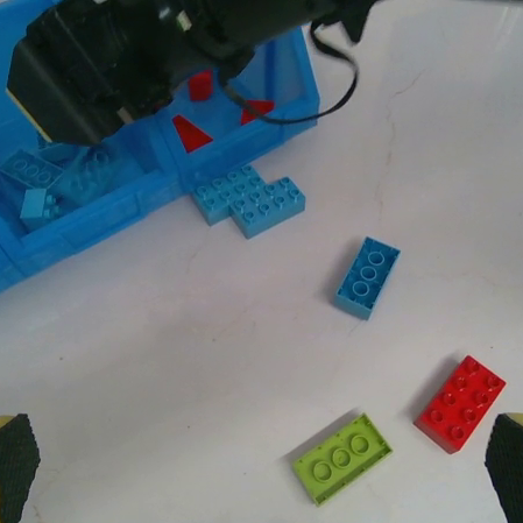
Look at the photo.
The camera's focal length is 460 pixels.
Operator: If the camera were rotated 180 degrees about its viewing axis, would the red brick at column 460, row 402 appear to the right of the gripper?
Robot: no
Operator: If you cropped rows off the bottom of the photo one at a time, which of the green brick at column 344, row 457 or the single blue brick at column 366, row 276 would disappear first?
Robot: the green brick
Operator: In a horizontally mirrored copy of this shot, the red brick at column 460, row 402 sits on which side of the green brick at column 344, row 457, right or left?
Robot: left
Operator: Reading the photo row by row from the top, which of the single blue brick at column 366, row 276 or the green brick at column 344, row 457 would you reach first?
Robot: the single blue brick
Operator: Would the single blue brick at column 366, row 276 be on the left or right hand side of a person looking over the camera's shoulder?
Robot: right
